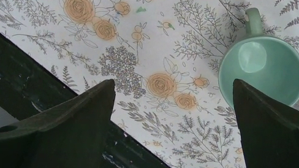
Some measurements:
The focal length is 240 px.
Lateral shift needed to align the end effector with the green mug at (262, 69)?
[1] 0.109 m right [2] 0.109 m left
[1] 0.109 m right
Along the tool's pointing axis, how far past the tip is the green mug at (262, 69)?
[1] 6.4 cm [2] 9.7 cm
[2] 9.7 cm
